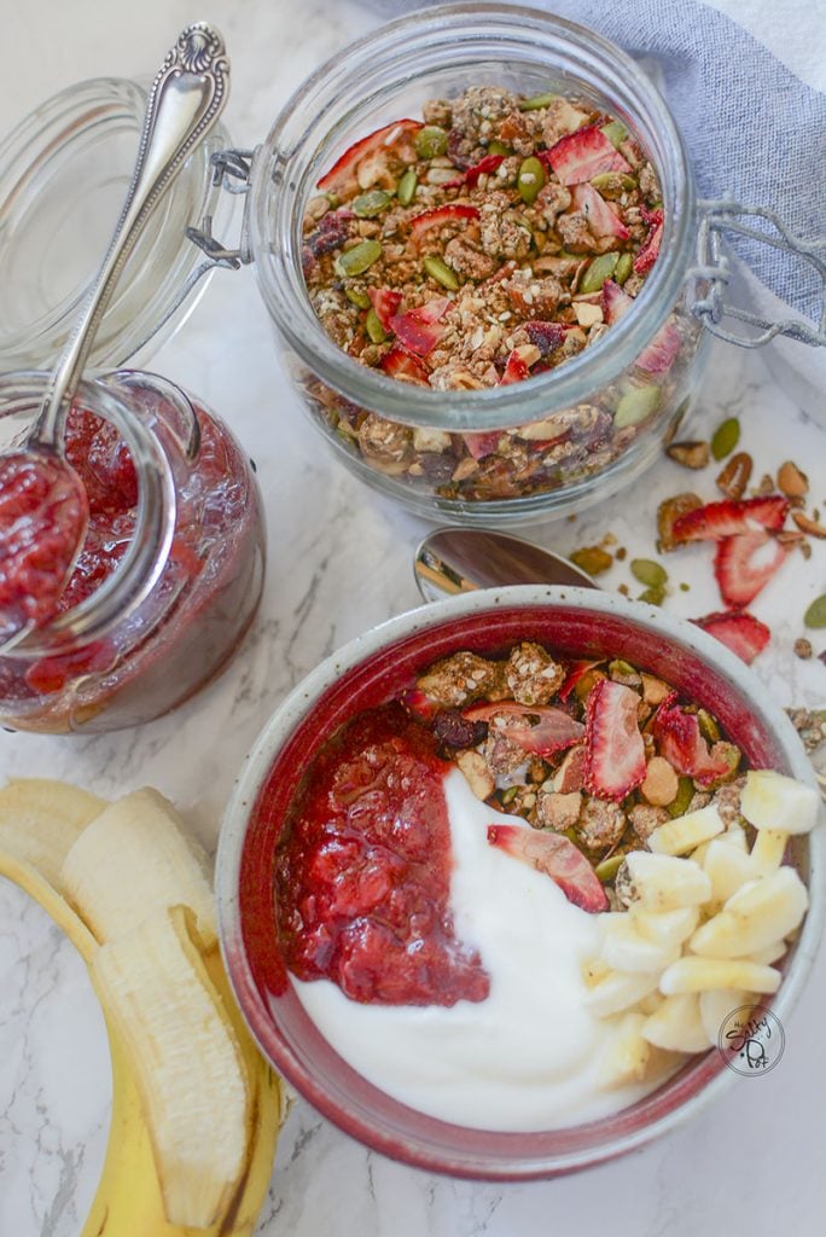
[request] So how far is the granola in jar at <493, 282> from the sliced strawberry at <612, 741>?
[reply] 11.4 cm
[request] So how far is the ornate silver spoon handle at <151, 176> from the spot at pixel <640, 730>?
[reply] 17.5 cm
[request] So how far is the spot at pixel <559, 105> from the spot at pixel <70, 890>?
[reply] 23.1 cm
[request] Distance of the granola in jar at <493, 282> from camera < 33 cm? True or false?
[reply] false
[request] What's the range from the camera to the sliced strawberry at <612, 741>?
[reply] 49.0 cm
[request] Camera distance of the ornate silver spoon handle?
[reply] 48.2 cm
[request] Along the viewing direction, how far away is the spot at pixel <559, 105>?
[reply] 51.1 cm
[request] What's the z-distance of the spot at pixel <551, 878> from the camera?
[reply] 48.3 cm
